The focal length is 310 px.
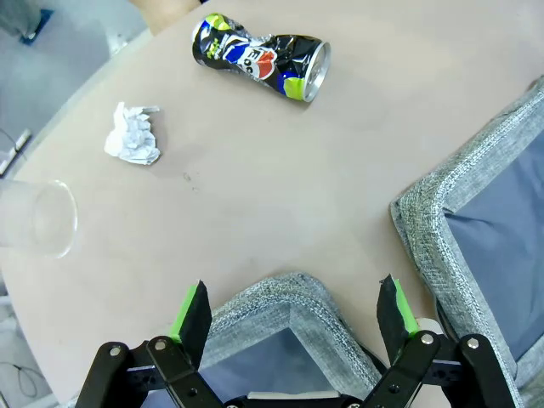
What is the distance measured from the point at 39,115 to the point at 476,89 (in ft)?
6.52

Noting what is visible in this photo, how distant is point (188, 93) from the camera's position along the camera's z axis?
0.27m

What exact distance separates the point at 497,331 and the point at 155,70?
0.41m

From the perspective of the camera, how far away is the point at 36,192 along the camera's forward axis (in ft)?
0.98

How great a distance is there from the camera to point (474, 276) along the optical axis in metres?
0.21

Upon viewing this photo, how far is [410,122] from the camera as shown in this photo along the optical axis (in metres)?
0.24

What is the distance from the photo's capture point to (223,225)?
0.25 m

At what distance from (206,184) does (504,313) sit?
282mm

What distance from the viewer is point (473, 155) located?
144 millimetres

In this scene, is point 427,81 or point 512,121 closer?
point 512,121

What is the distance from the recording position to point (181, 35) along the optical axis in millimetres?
284

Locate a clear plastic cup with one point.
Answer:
(34,218)

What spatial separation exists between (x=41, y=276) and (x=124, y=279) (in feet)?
0.45

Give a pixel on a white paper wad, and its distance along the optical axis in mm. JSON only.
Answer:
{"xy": [134, 134], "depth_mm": 242}

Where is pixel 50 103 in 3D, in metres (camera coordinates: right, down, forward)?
(-1.295, -0.612, 1.368)

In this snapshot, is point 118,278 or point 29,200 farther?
point 29,200

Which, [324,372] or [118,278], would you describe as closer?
[324,372]

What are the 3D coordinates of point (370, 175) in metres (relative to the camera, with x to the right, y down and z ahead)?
(0.076, -0.027, 0.237)

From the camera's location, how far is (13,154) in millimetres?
1364
